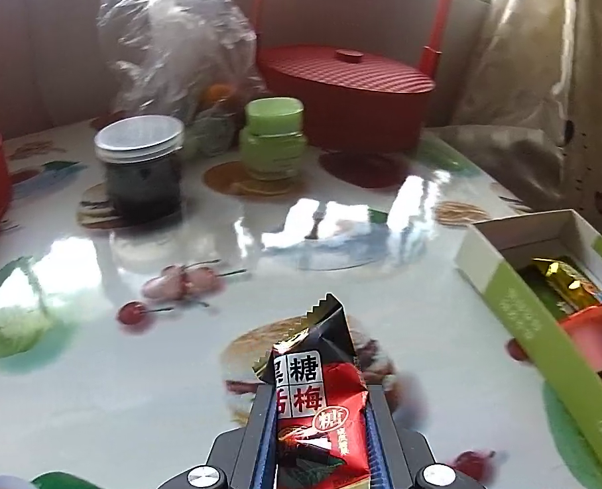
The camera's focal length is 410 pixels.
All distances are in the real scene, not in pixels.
Straight-line distance, point (269, 234) to point (497, 148)? ~499 mm
Find the real distance, not the image one, between point (426, 419) and point (75, 267). ~245 mm
Camera-to-point (163, 466) range? ~160 mm
Is it the case that point (75, 267) is closer to the camera than point (482, 61)? (Y/N) Y
Does point (269, 234) fall at a range of less than 230 mm from the camera? (Y/N) N
What depth does the camera see point (497, 148) at? ~617 mm
Please report the distance between the lens and point (426, 419). ~192 mm
